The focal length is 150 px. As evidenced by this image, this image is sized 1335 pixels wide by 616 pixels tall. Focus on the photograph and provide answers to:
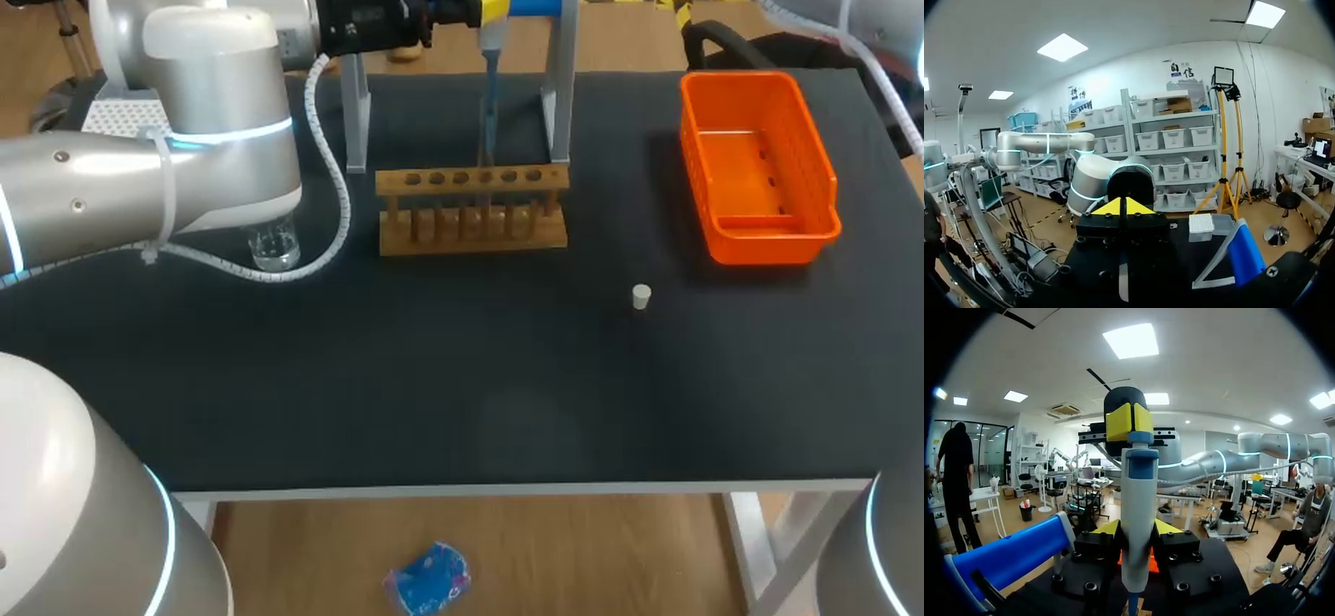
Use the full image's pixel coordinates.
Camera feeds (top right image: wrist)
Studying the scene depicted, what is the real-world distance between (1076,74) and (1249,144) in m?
3.47

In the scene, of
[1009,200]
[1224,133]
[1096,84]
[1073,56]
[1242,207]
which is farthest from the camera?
[1096,84]

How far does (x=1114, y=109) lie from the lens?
1.99 meters

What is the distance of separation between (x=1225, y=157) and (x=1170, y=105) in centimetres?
100.5

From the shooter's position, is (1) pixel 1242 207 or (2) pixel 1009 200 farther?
(1) pixel 1242 207

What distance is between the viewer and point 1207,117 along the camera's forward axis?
1.97m

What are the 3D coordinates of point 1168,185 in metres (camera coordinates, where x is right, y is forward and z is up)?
(0.579, 2.140, -0.477)

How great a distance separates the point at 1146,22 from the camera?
138.1 cm

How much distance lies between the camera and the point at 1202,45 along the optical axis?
1792 millimetres

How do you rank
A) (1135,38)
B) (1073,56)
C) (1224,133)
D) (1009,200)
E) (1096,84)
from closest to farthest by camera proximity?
(1009,200)
(1224,133)
(1135,38)
(1073,56)
(1096,84)

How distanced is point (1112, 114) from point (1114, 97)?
2.010 feet

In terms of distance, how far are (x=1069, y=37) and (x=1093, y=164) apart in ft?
6.67

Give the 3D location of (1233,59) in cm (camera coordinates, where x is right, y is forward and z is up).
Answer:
(172.7, 165.6, 151.0)

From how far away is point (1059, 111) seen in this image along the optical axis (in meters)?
2.96

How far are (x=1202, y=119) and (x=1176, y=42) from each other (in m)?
1.35

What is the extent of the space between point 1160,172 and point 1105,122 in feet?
3.39

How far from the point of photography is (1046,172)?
2675mm

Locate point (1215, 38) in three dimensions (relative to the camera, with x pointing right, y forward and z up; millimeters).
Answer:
(1461, 1615, 1865)

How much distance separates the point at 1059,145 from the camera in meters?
0.65

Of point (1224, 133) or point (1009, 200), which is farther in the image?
point (1224, 133)

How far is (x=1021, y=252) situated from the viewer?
0.80 m

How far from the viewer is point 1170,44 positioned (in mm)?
1957

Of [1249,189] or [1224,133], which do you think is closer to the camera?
[1224,133]
